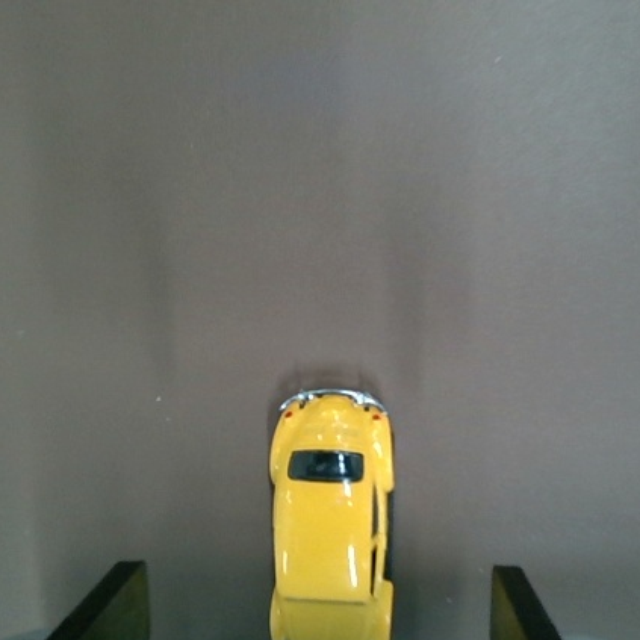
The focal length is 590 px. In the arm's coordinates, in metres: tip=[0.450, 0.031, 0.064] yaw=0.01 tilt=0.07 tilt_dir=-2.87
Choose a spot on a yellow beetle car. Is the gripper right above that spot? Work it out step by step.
Yellow beetle car: pixel (332, 453)
Going straight down, the gripper lands at: (336, 536)
Gap right in the picture ≈ -0.002 m
Gap up in the picture ≈ 0.026 m
Picture right, in the arm's axes = (cos(yaw), sin(yaw)) = (cos(0.01), sin(0.01)) = (1.000, 0.010)
Picture up, in the arm's axes = (-sin(yaw), cos(yaw)) = (-0.010, 1.000)
Move = gap right * picture right + gap up * picture up = -0.002 * (1.000, 0.010) + 0.026 * (-0.010, 1.000) = (-0.002, 0.026) m
Target = tip + move = (0.450, 0.031) + (-0.002, 0.026) = (0.448, 0.057) m
Length of the move = sqrt((-0.002)^2 + 0.026^2) = 0.026 m
Lined up (within 0.02 m)? 0.026 >= 0.02, so no
